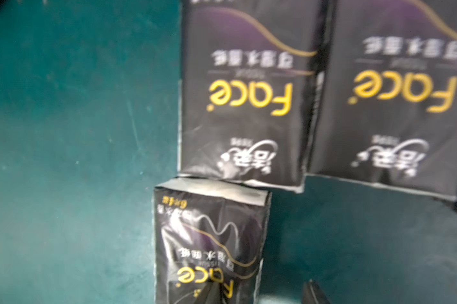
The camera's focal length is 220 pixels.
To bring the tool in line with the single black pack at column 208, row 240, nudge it left.
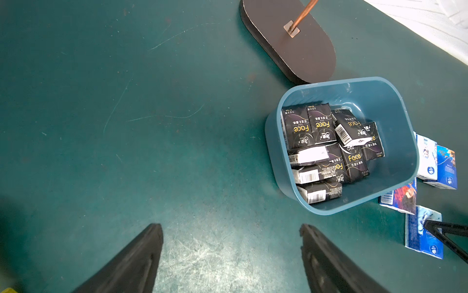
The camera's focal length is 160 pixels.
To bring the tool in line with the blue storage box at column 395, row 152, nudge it right.
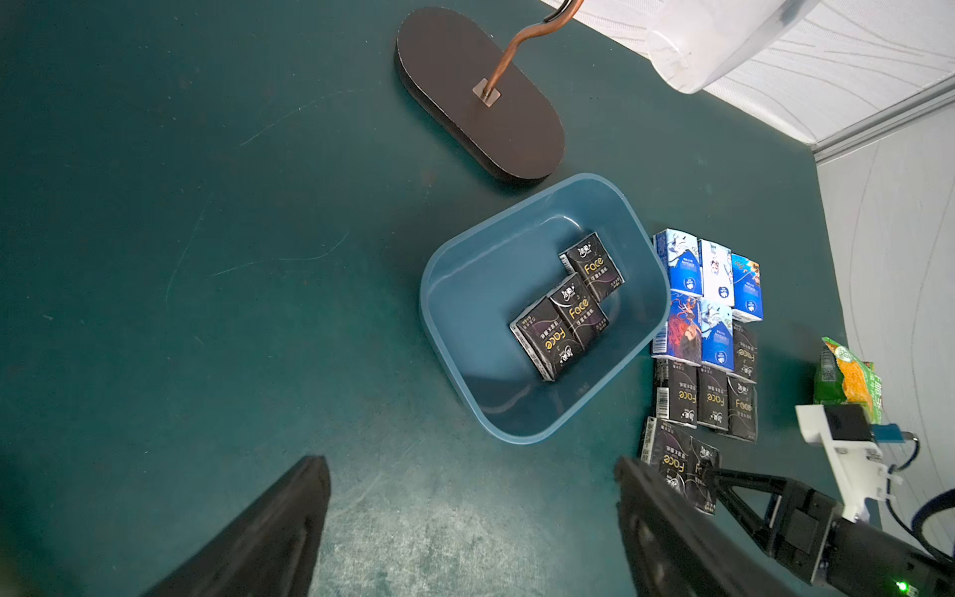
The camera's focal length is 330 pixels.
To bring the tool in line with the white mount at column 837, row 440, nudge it right.
